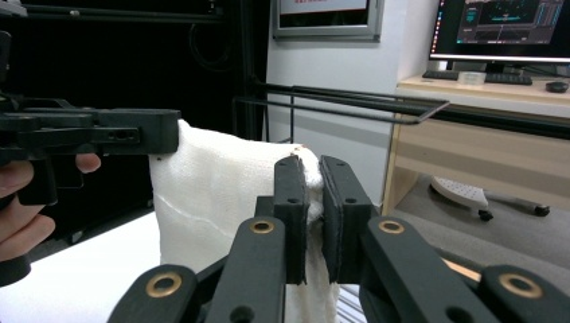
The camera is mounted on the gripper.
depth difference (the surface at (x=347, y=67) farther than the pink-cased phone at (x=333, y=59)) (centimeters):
no pink-cased phone in view
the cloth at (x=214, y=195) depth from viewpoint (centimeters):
15
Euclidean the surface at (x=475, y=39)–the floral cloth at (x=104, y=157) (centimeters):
floral cloth not visible
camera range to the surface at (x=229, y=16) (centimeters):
143
